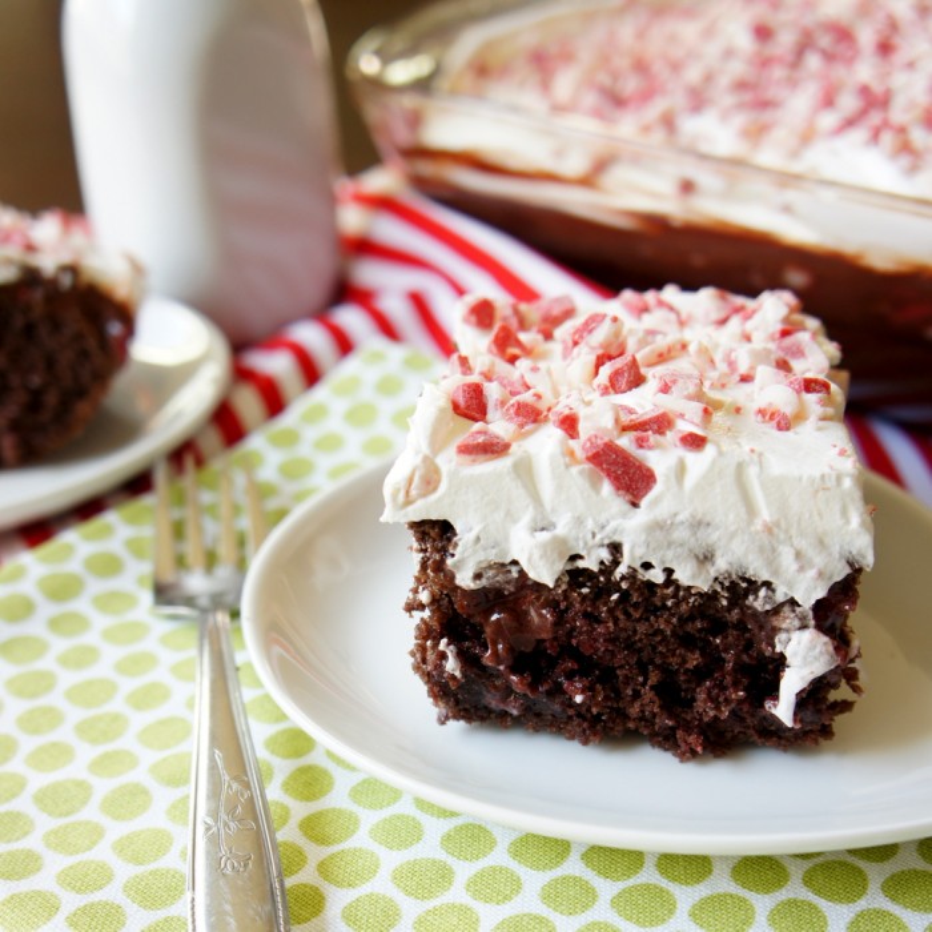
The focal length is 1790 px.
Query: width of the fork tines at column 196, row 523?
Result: 2.7 cm or so.
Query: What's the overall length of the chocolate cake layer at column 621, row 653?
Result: It's about 7.4 cm long.
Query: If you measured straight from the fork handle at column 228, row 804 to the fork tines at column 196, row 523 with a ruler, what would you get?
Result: It comes to 10.2 cm.
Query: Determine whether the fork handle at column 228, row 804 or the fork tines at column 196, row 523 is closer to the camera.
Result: I'd say the fork handle.
